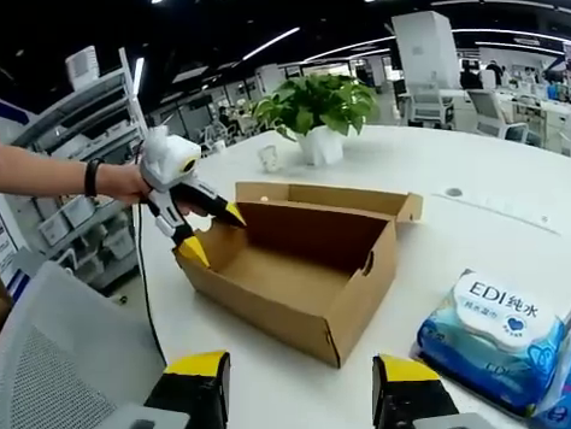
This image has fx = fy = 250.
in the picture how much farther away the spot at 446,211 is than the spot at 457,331 25 cm
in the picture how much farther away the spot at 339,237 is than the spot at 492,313 19 cm
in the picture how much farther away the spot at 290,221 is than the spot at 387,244 13 cm
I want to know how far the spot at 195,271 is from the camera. 33 cm
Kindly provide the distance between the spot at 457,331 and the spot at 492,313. 4 cm
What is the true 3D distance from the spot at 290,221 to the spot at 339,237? 8 cm
